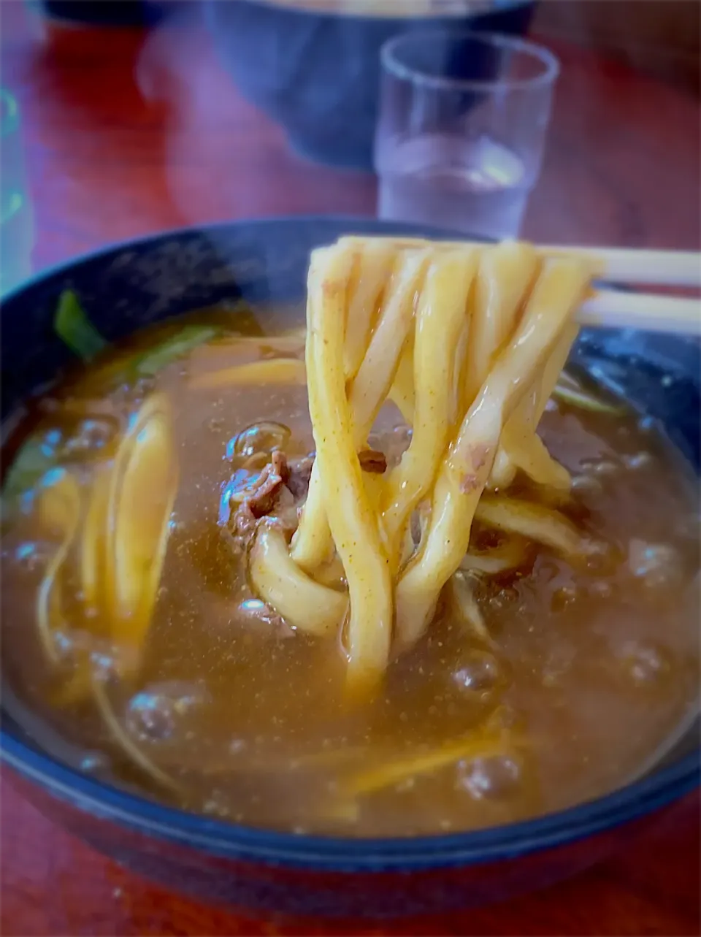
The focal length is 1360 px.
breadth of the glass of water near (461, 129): 7.4 cm
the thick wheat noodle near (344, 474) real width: 0.9 cm
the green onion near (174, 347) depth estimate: 42.3 cm
